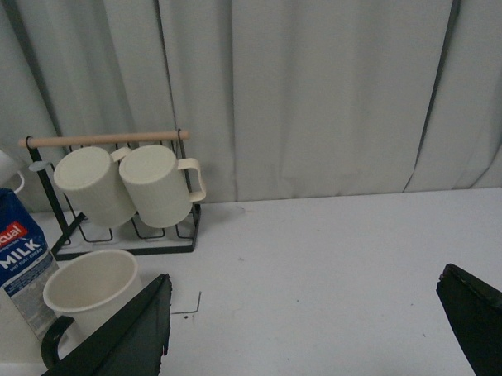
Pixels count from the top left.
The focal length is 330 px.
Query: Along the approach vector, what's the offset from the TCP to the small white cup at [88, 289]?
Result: Around 20.9 cm forward.
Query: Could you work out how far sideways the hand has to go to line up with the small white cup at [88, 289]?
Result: About 21.9 cm to the left, I think.
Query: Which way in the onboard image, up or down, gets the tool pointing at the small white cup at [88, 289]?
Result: Nudge it down.
